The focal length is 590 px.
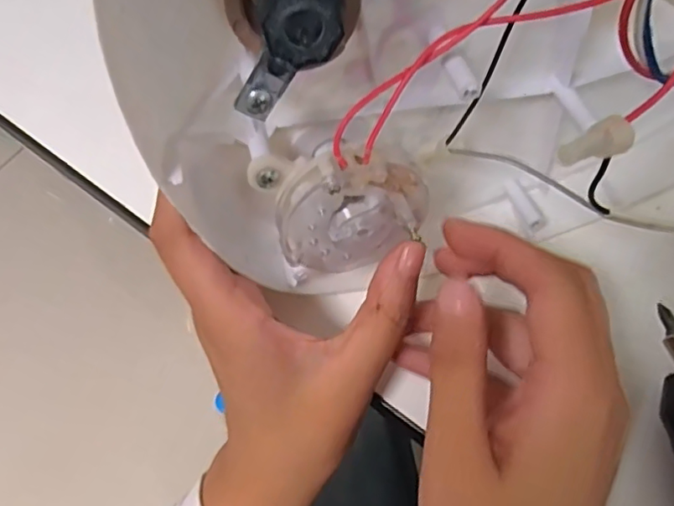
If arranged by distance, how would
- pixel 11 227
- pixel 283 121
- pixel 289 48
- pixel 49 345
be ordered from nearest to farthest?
pixel 289 48, pixel 283 121, pixel 11 227, pixel 49 345

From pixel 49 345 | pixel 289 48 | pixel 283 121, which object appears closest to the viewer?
pixel 289 48

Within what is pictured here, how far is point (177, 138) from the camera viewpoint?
180 mm

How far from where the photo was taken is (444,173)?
244 mm

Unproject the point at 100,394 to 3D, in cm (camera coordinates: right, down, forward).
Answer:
(-58.1, 34.9, 144.9)

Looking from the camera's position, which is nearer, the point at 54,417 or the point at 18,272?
the point at 18,272

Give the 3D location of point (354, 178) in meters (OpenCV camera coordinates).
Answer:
(0.005, -0.023, 0.180)

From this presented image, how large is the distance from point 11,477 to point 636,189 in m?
1.527

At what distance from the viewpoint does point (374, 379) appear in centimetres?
20.9

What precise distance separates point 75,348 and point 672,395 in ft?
4.627

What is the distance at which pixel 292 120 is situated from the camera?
196 millimetres

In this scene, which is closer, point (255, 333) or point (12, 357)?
point (255, 333)

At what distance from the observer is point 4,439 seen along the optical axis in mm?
1359

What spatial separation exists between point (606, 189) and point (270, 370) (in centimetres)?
16.6

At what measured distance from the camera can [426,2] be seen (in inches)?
7.03

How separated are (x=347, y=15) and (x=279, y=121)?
0.047 meters

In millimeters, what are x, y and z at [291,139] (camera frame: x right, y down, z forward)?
(-16, -39, 203)

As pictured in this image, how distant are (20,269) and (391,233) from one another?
127.0 centimetres

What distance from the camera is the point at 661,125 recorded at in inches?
9.73

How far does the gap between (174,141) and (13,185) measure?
1.165m

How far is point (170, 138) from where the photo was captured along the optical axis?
17.9cm

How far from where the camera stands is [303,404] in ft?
0.682

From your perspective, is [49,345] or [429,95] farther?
[49,345]
